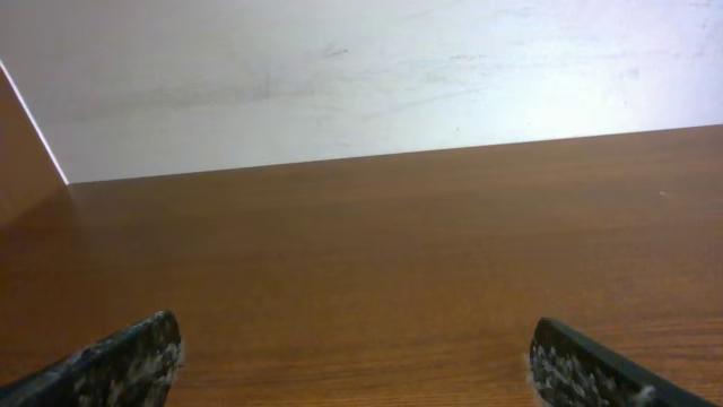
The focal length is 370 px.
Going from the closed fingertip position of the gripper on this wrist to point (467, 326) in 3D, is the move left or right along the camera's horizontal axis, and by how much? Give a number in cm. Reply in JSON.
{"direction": "right", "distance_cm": 8.7}

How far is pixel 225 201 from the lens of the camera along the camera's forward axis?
0.537 m

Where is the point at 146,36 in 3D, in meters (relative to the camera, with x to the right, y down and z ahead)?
(-0.322, -0.250, 0.541)

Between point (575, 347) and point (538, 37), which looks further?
point (538, 37)

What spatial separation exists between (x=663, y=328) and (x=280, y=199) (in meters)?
0.440

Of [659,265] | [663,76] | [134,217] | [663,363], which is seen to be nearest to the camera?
[663,363]

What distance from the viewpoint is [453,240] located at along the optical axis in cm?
40.3

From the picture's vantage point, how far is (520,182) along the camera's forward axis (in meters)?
0.498

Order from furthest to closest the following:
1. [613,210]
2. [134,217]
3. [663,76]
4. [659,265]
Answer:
[663,76] → [134,217] → [613,210] → [659,265]

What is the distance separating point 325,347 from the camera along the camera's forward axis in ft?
0.976

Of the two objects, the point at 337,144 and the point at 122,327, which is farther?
the point at 337,144

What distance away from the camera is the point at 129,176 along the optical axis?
25.84 inches

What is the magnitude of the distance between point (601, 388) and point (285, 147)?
0.597m

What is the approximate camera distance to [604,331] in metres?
0.283

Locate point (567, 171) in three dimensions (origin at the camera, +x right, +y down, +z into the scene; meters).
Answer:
(0.288, -0.046, 0.512)

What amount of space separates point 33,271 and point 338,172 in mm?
407

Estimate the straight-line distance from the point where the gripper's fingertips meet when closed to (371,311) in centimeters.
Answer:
24.0

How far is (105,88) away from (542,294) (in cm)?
67.8

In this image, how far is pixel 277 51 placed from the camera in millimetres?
549

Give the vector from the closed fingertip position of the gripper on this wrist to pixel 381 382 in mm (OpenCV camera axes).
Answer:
(15, 96, 171)

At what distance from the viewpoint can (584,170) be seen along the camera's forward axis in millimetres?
511

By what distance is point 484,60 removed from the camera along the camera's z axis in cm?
55.1

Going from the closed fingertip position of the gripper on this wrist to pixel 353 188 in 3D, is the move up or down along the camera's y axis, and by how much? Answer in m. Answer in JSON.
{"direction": "up", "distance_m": 0.057}

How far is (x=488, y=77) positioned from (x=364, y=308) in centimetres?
41.8

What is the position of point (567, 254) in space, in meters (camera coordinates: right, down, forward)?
(0.205, 0.051, 0.364)

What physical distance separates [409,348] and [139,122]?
575mm

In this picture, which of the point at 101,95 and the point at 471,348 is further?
the point at 101,95
